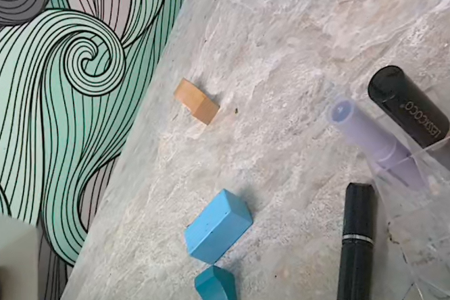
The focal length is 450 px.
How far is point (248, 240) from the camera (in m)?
0.374
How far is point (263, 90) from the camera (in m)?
0.436
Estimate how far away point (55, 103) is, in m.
0.653
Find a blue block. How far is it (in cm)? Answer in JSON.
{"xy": [223, 223], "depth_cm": 37.0}
